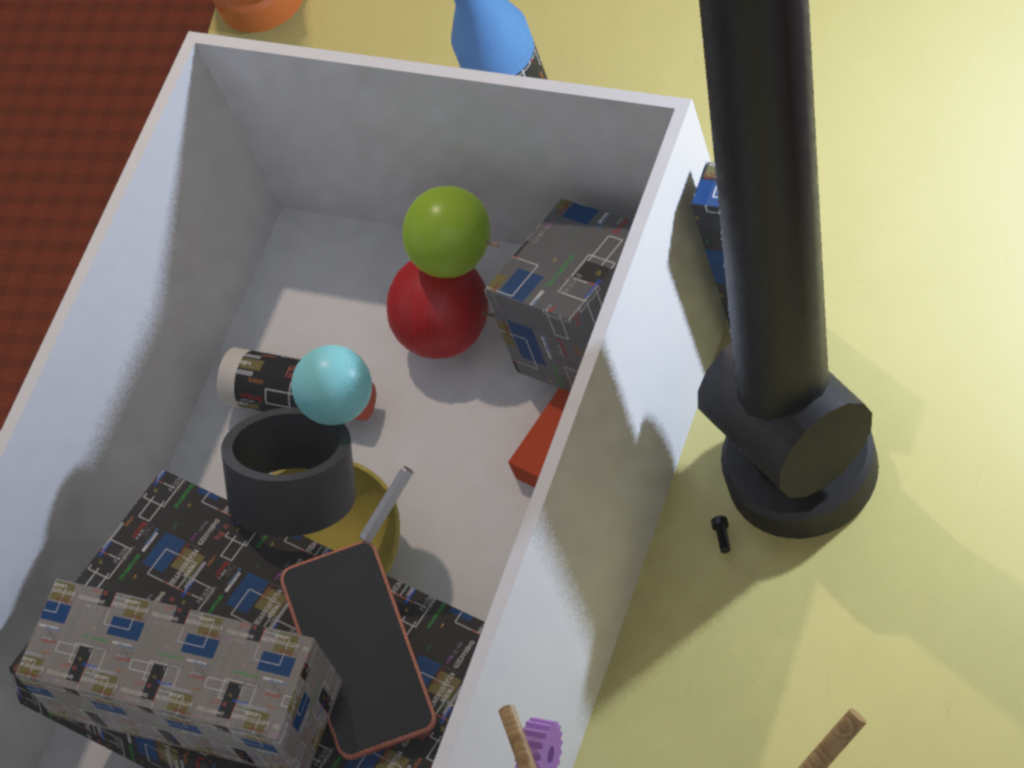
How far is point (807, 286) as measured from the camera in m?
1.81

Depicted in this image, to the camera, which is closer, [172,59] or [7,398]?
[7,398]

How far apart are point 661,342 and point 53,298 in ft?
4.86

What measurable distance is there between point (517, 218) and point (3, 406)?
124.6 cm

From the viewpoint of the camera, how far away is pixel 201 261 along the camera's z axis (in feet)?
7.10

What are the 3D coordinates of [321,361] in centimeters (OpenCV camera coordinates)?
(-13.3, -1.6, 197.0)

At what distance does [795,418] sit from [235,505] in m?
0.40

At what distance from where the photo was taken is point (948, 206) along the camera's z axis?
6.988 ft

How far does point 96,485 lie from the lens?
6.793 feet

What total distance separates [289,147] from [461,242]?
0.20 meters

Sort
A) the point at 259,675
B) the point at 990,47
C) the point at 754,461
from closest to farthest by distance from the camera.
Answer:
the point at 259,675 → the point at 754,461 → the point at 990,47

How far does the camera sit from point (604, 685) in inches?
78.28

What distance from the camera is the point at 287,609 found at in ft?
6.41

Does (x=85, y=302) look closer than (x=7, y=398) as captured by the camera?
Yes

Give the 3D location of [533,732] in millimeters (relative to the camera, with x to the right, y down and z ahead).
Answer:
(12, 192, 1549)

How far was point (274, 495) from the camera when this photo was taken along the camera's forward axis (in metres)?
1.95

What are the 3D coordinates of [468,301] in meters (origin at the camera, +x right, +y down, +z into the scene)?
(-0.033, -0.062, 2.109)

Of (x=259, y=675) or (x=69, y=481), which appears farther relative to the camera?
(x=69, y=481)

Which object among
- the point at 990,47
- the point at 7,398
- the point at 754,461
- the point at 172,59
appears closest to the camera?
the point at 754,461

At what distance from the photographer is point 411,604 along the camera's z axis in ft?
6.42

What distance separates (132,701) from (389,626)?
0.608 ft

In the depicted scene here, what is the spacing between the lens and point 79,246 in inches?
131.87

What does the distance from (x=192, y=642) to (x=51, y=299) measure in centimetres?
153.2
